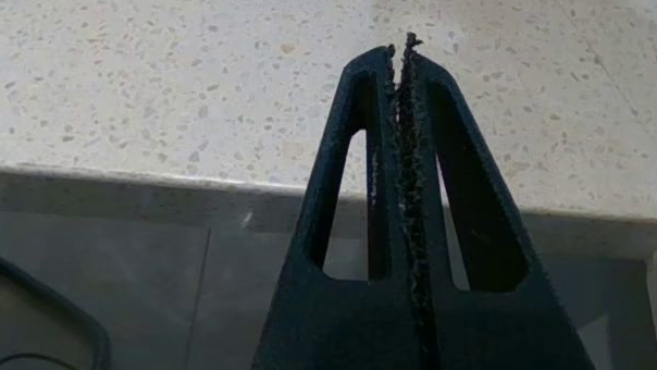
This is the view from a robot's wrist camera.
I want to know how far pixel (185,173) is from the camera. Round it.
10 in.
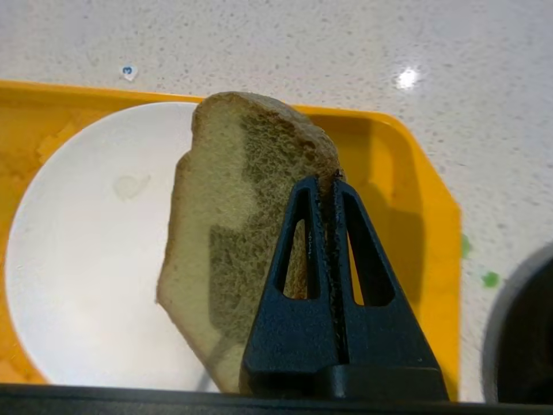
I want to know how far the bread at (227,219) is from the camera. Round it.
6 in.
